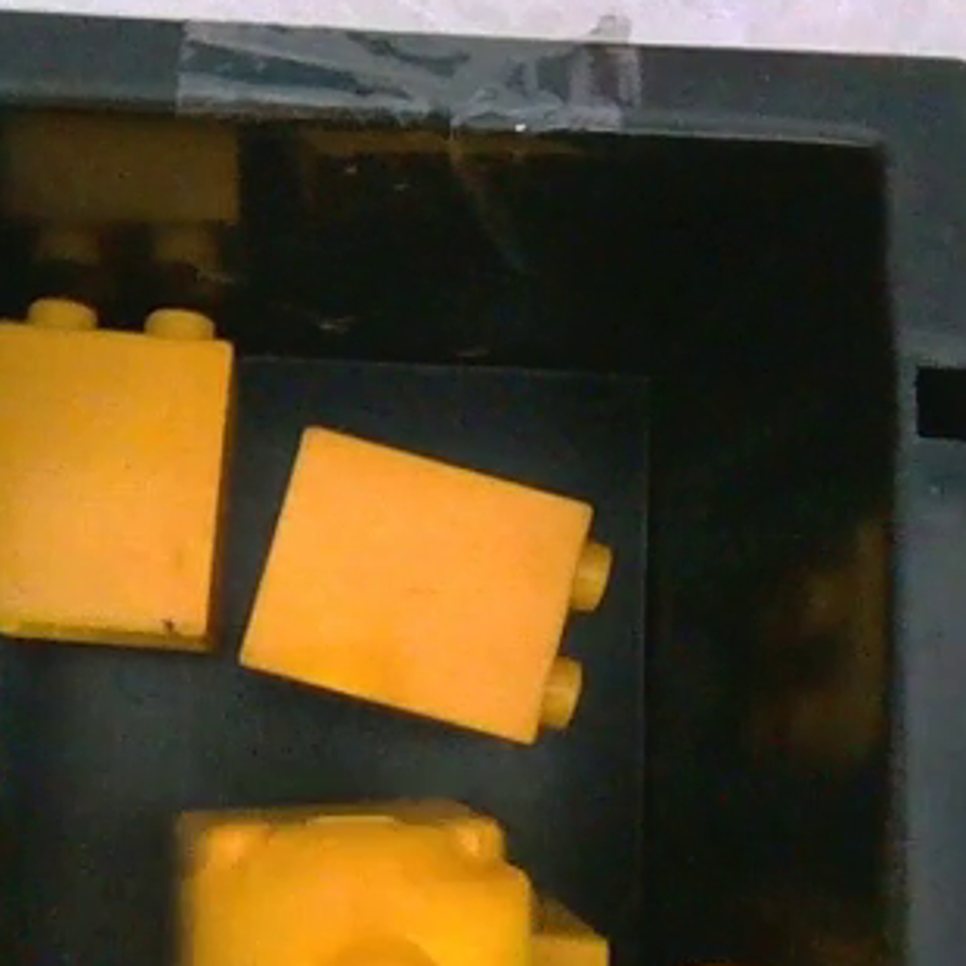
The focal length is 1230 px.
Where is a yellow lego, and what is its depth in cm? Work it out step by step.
Pixel: (98, 467)
Edges: (81, 638), (107, 333)
Span in the image = √((107 − 81)² + (638 − 333)²) = 306 px
Real span ≈ 3.9 cm
Distance = focal length × real span ÷ span in the image = 1230 × 3.9 ÷ 306 = 15.7 cm
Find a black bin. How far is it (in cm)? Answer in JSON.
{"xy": [667, 286], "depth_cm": 15.1}
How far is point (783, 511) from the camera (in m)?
0.14
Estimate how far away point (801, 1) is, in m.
0.20
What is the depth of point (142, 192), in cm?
13.3
